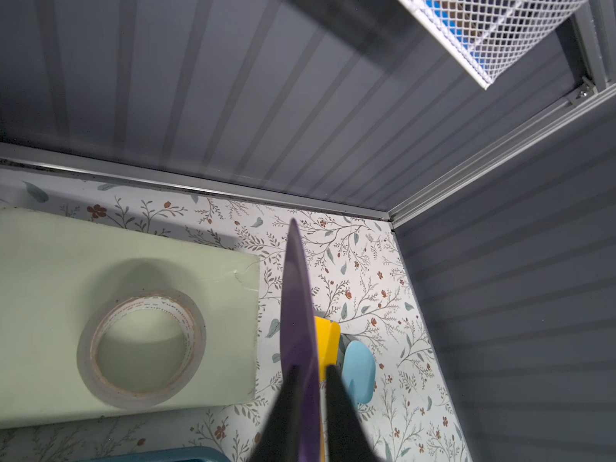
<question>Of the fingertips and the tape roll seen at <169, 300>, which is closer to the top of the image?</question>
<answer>the tape roll seen at <169, 300></answer>
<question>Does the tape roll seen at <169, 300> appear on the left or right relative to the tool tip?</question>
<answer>left</answer>
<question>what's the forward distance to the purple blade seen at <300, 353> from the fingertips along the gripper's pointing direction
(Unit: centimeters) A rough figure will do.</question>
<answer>roughly 1 centimeter</answer>
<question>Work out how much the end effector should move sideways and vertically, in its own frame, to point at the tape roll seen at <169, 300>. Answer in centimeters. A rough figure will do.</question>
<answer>left 14 centimeters, down 9 centimeters</answer>
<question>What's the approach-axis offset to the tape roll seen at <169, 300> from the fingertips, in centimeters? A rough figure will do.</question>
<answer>roughly 14 centimeters</answer>
